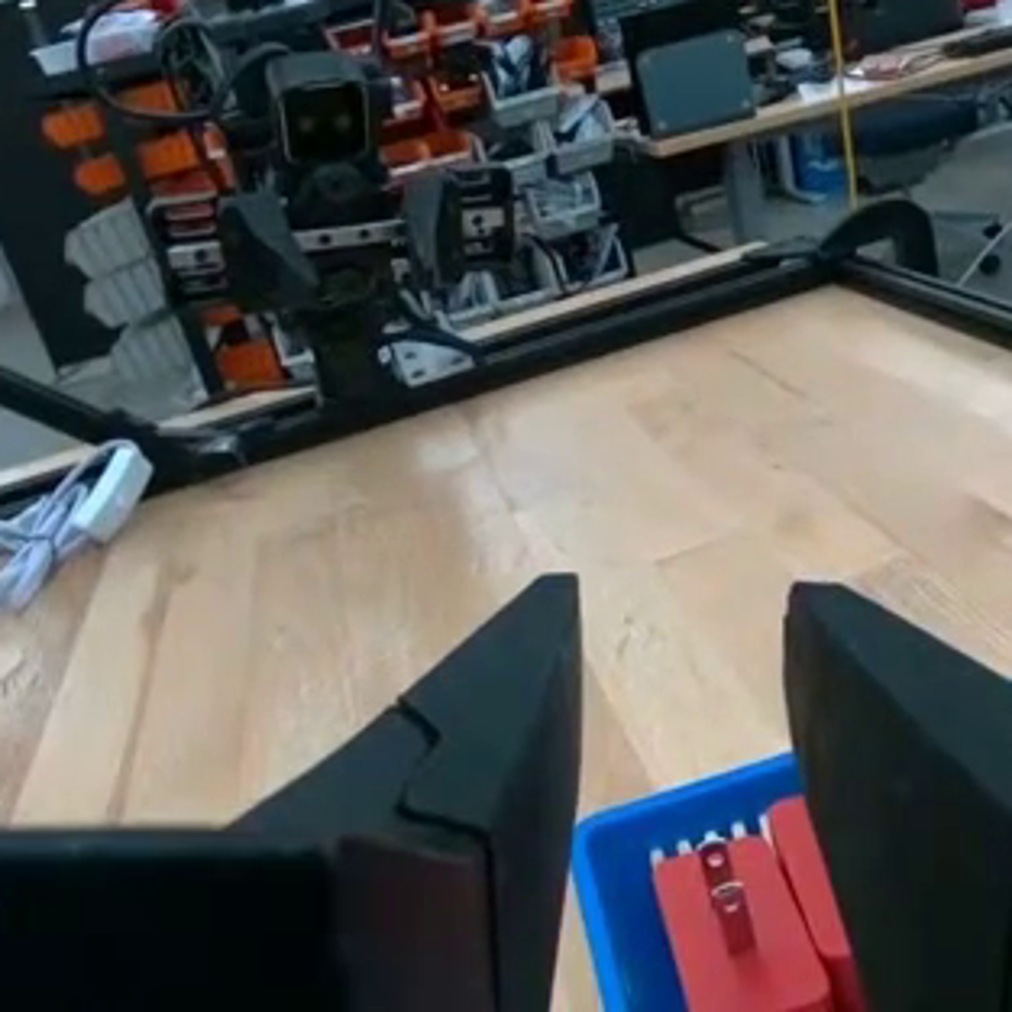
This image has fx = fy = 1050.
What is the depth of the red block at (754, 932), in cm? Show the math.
True span ≈ 2.8 cm
Endpoints: (673, 956), (804, 918)
Span in the image = √((804 − 673)² + (956 − 918)²) = 136 px
Depth = focal length × true span / span in the image = 1050 × 2.8 / 136 = 21.6 cm
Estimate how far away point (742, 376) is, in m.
0.661
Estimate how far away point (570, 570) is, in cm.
48.5
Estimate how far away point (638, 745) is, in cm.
36.1
